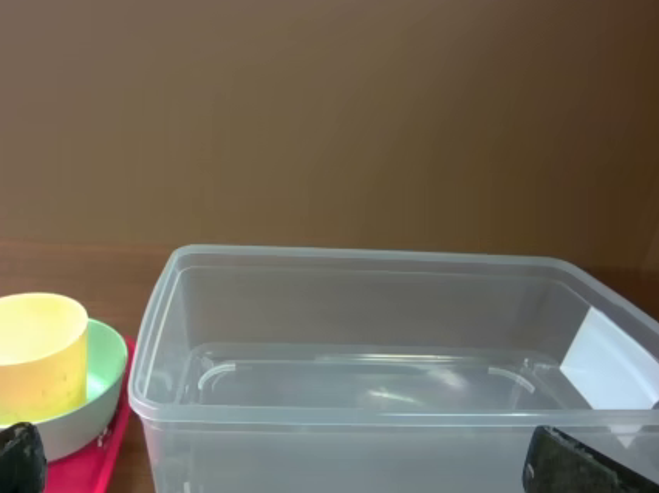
Relative to my fingers, the yellow-green cup at (x=16, y=339) is on my left.
Only counting the approach direction, the red serving tray at (x=78, y=478) is forward of the fingertip plane by 0.149 meters.
The approach depth from the fingertips to the yellow-green cup at (x=16, y=339) is about 0.202 meters.
The end effector points straight at the red serving tray at (x=78, y=478) after shifting 0.126 meters to the left and 0.171 meters down.
